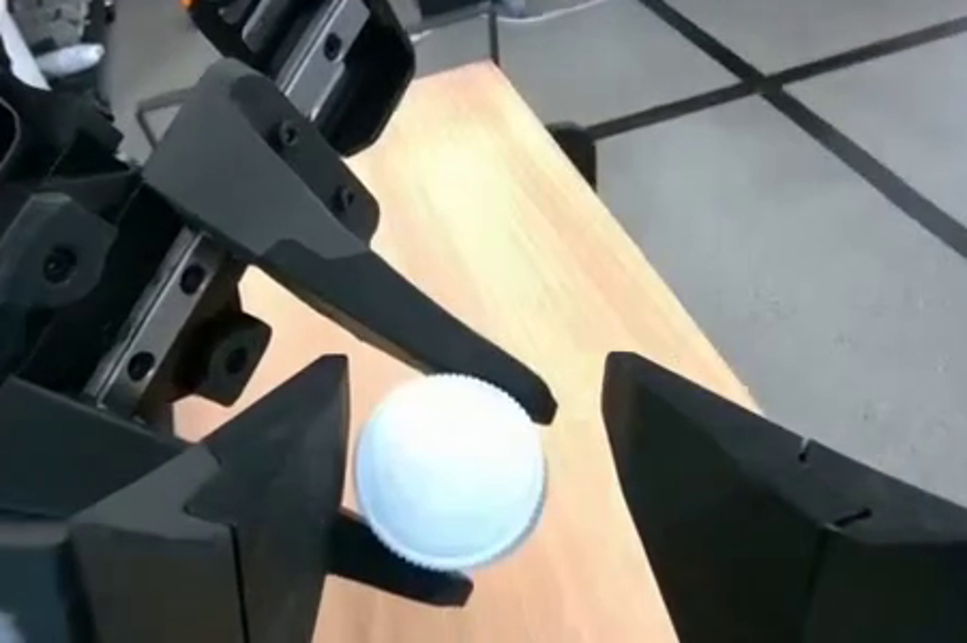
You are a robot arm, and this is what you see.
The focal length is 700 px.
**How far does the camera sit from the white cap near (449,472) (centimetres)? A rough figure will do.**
10 centimetres

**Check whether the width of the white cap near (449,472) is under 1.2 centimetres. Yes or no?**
no

